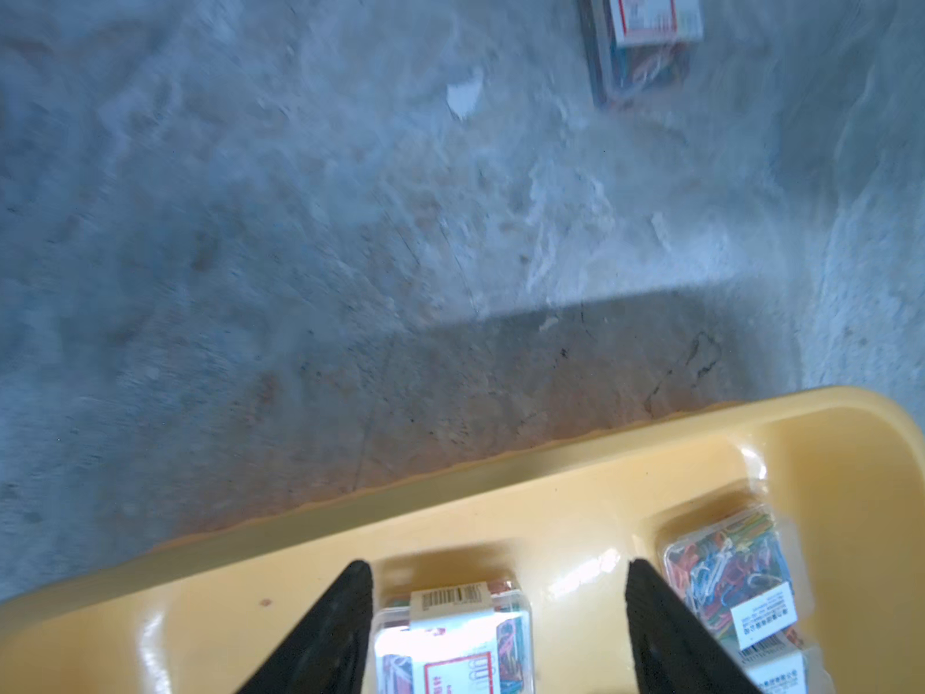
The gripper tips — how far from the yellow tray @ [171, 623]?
167 millimeters
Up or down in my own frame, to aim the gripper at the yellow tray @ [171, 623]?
down
